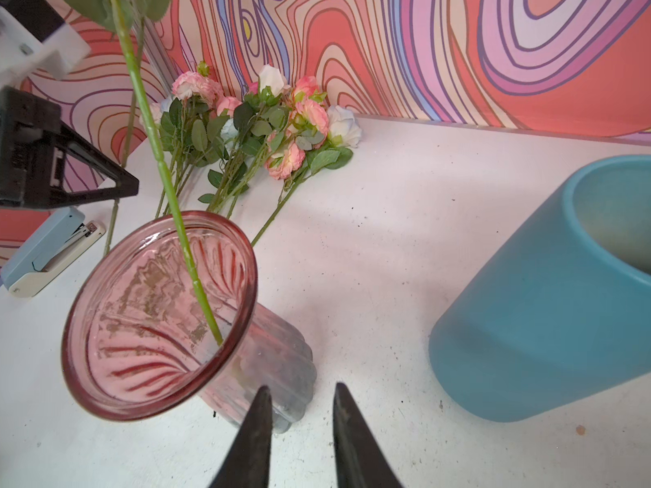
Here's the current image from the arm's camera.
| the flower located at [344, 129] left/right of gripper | right |
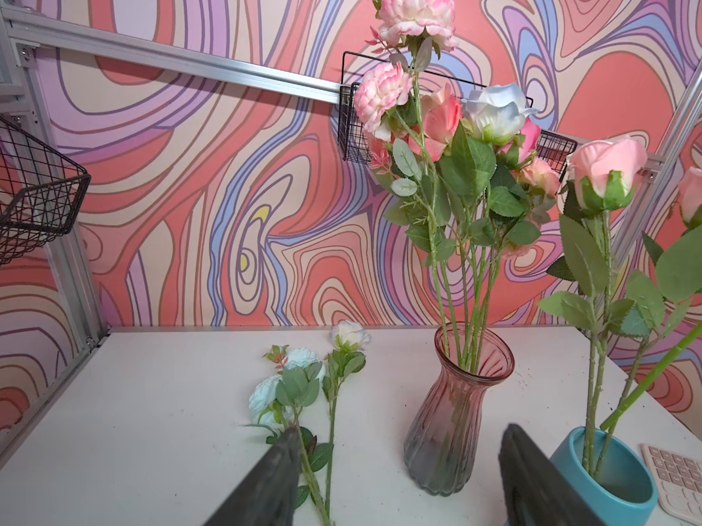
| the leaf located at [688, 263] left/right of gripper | right |
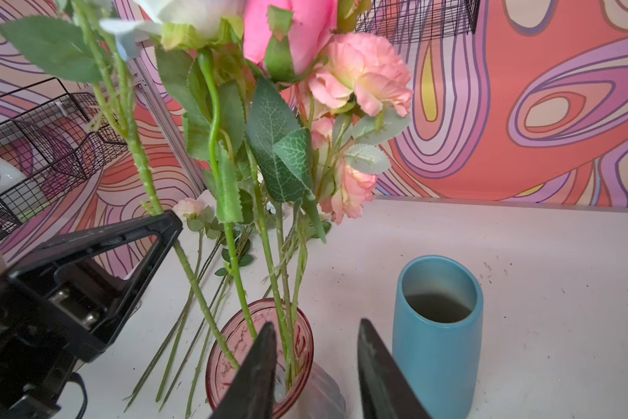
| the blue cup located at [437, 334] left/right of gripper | right |
